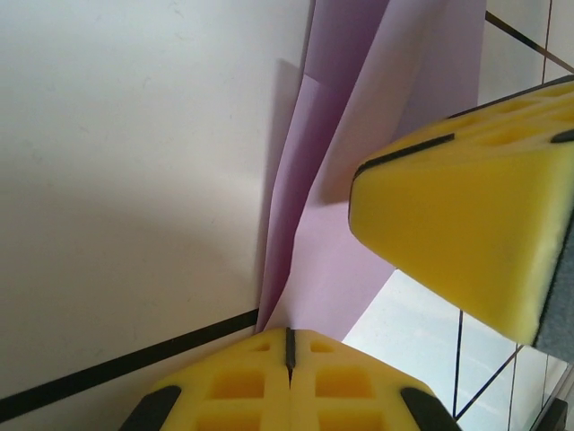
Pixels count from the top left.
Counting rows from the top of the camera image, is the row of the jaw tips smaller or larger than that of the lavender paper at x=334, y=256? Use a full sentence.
The row number is larger for the jaw tips.

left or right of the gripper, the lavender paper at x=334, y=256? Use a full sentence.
To line up with the lavender paper at x=334, y=256, the gripper must shift right.

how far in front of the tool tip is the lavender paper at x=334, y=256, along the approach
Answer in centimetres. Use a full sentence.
The lavender paper at x=334, y=256 lies ahead of the gripper tips, along the gripper axis, by 2.1 centimetres.

